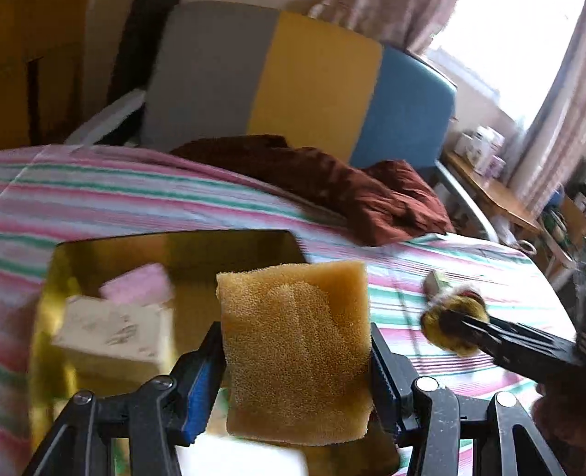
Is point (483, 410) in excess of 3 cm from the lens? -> yep
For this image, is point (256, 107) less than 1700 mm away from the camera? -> yep
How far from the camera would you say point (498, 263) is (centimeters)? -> about 59.6 cm
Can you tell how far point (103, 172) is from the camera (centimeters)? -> about 40.1 cm
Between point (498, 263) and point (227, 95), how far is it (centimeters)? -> about 94.8 cm
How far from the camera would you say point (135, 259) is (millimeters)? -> about 279 mm
